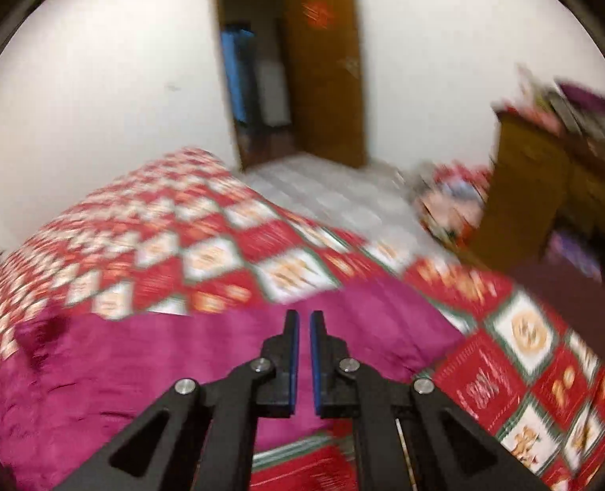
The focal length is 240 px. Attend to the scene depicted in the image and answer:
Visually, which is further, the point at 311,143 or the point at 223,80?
the point at 311,143

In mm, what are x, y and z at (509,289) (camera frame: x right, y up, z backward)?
(265, -52, -224)

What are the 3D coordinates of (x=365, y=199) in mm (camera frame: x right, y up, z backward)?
(409, 304, -1546)

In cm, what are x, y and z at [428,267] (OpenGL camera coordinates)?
(17.8, -2.9, -31.0)

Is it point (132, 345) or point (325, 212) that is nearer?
point (132, 345)

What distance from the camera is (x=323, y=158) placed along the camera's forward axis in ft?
7.808

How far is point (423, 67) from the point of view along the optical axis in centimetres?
115.0

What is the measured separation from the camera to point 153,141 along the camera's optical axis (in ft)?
5.075

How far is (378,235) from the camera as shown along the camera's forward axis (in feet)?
4.050

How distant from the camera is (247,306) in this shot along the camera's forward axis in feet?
0.923

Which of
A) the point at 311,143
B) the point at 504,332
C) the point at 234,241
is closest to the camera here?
the point at 504,332

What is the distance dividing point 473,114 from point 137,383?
176.2 cm

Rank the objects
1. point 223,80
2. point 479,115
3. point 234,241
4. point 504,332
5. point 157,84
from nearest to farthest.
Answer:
point 504,332, point 234,241, point 479,115, point 157,84, point 223,80

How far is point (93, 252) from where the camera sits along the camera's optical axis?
41.8 centimetres

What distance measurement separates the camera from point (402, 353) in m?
0.195

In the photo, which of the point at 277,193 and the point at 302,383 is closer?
the point at 302,383

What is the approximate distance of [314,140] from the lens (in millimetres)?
2416

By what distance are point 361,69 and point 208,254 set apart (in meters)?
1.919

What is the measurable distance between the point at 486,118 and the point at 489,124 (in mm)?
43

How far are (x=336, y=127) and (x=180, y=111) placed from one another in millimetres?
1386

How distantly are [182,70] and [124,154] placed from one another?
0.808m

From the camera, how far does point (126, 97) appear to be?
48.20 inches

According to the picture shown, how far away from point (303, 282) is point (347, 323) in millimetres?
90
